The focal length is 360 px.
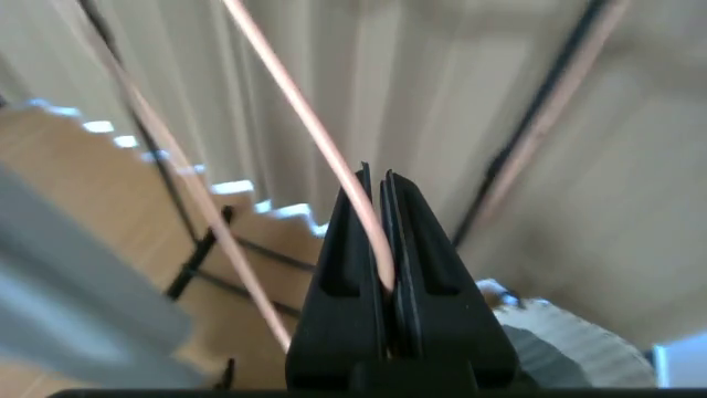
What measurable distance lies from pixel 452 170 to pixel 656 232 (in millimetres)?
520

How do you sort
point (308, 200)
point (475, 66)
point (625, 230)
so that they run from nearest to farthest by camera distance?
point (475, 66) → point (625, 230) → point (308, 200)

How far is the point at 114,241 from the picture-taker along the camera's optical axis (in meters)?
1.21

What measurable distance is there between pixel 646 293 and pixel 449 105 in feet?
2.75

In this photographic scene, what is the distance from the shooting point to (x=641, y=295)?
1038 mm

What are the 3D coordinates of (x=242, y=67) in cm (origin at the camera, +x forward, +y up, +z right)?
(84.4, 30.9, -26.1)

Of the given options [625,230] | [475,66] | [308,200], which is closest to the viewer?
[475,66]

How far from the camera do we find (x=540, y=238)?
3.325ft

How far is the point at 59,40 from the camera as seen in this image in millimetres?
958

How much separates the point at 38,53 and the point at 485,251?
4.864 feet

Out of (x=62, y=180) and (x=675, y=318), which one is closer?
(x=675, y=318)

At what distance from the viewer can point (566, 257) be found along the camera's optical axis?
103.7 centimetres

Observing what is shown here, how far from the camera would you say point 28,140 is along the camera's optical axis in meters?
1.42

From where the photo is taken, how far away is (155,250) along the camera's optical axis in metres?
1.20

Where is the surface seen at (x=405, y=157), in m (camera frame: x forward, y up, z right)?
(0.918, 0.106, 0.134)

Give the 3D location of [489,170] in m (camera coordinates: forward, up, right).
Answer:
(0.877, 0.069, 0.333)

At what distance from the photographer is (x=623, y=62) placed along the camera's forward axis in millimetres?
608

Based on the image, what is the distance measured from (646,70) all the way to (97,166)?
1.67 metres

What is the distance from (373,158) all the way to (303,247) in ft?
1.46

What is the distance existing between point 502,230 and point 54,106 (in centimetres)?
157.1

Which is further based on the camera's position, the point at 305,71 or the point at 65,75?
the point at 65,75

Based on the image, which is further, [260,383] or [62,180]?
[62,180]

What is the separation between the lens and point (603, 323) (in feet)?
3.96
